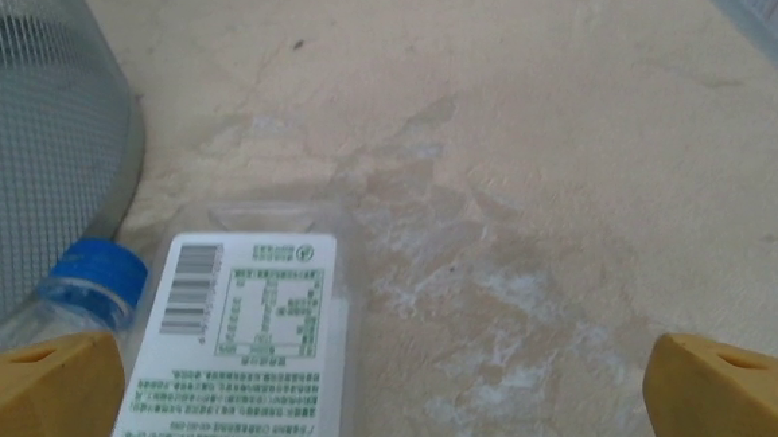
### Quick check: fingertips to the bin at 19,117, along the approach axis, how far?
8.5 centimeters in the pointing direction.

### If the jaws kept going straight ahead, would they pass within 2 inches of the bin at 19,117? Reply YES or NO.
NO

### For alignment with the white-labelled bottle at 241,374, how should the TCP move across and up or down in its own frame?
Shift 3.7 centimeters to the left and 3.9 centimeters down.

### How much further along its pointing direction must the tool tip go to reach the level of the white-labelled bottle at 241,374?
Around 3.1 centimeters forward.

